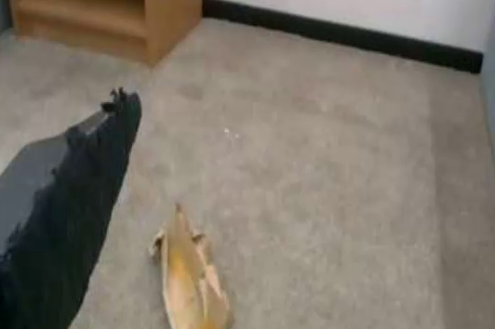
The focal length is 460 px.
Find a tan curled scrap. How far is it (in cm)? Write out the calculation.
Pixel: (192, 288)
Edge pixels: (162, 296), (220, 280)
Span in the image = √((220 - 162)² + (296 - 280)²) = 60 px
Real span ≈ 7.6 cm
Depth = focal length × real span / span in the image = 460 × 7.6 / 60 = 58.3 cm
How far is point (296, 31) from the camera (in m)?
1.344
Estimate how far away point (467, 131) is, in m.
1.023
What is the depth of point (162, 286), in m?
0.634
